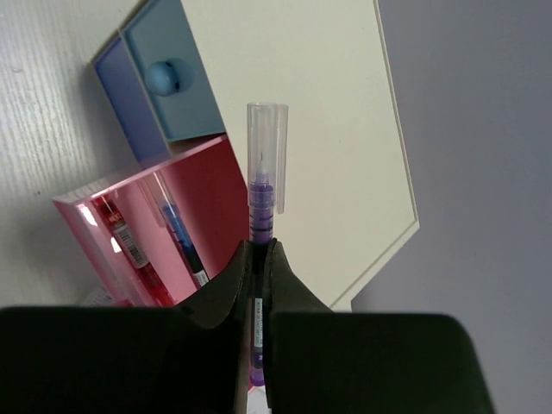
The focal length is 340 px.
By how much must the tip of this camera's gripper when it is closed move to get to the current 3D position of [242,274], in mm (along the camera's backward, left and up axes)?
(45, 4, -3)

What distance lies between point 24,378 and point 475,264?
1.492ft

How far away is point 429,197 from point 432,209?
1.5cm

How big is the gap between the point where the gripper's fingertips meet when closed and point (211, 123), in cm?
8.3

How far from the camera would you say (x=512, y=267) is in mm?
371

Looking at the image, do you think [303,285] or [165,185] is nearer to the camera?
[303,285]

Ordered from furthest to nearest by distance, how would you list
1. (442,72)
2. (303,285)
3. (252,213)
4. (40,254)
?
1. (442,72)
2. (40,254)
3. (252,213)
4. (303,285)

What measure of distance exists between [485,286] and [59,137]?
1.522 ft

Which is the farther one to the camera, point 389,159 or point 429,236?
point 429,236

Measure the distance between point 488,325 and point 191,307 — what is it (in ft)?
1.47

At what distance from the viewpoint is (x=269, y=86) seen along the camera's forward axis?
19.7cm

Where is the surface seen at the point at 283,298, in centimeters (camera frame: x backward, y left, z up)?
(-8.5, -0.2, -2.2)

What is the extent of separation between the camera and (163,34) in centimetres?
18.2

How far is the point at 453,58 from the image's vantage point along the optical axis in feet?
1.17

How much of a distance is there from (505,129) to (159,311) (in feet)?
1.32

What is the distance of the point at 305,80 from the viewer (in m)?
0.21

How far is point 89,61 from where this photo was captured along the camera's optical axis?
272mm

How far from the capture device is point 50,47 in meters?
0.25

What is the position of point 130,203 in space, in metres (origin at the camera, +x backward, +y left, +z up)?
(-0.231, 0.100, 0.006)

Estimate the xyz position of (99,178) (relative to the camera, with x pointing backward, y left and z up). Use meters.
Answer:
(-0.282, 0.148, 0.029)

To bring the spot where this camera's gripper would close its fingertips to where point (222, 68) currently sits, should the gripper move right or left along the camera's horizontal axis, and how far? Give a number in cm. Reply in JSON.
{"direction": "left", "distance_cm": 2.2}

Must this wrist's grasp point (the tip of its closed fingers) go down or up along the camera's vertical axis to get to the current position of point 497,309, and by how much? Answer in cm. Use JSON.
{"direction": "down", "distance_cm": 9.8}

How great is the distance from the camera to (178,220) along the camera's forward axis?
23.5 cm

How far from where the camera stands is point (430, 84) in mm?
381

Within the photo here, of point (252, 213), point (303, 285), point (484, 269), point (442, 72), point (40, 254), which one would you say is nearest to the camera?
point (303, 285)

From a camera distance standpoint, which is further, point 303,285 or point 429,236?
point 429,236
